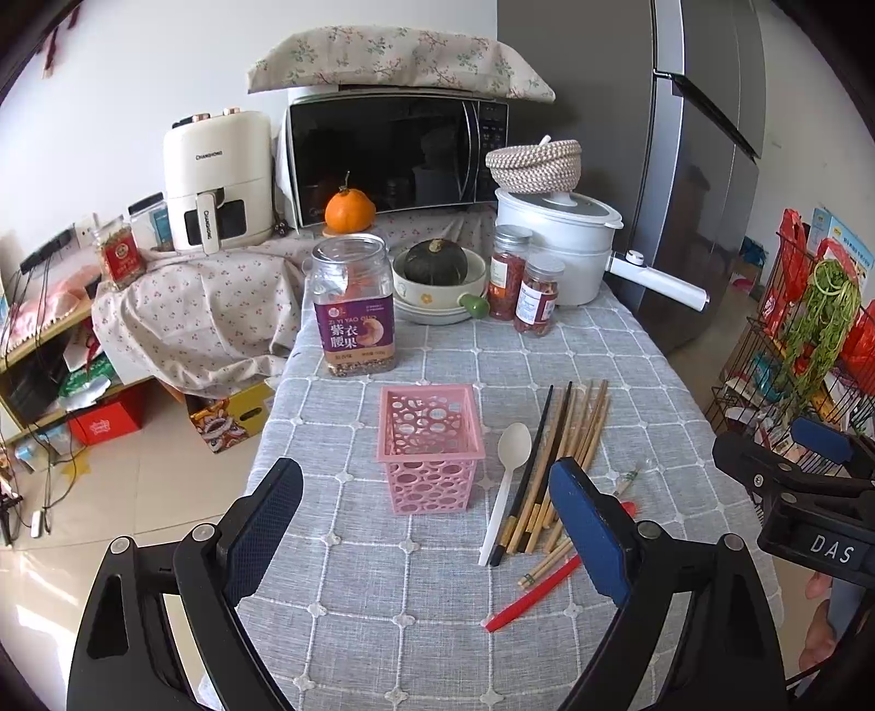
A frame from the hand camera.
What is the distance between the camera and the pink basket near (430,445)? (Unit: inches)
The depth is 12.9 in.
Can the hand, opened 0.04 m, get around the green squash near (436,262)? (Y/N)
N
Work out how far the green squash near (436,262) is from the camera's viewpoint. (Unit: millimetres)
483 mm.
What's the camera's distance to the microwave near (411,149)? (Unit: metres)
Estimated at 0.548 m.
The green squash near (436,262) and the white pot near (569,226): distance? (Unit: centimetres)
They're about 21.9 cm apart.
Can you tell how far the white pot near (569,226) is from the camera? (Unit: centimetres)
Roughly 45.6 cm from the viewpoint.
